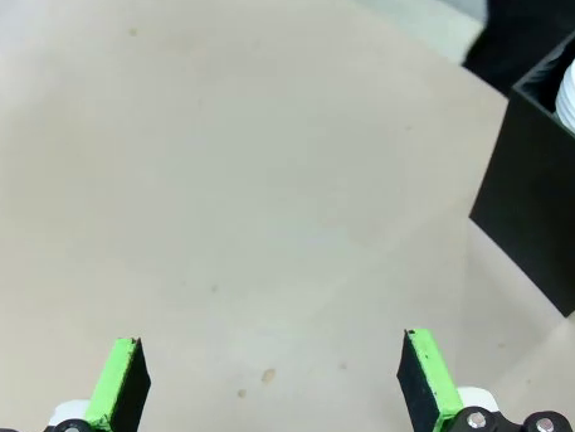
Camera-to-surface at (x=190, y=78) range?
45.5 cm
Tell me how far into the scene the surface at (x=120, y=57) sits, measured from the camera.
49.4 cm
Who's closer to the camera, the surface at (x=132, y=5) or the surface at (x=376, y=372)?
the surface at (x=376, y=372)
Quick one: depth of the surface at (x=130, y=265)?
36.2 cm
Could you work out the distance between the surface at (x=210, y=11) and the surface at (x=120, y=57)?
12.1 cm
is the surface at (x=210, y=11) behind the surface at (x=274, y=212) depth-wise
Answer yes or no.
yes
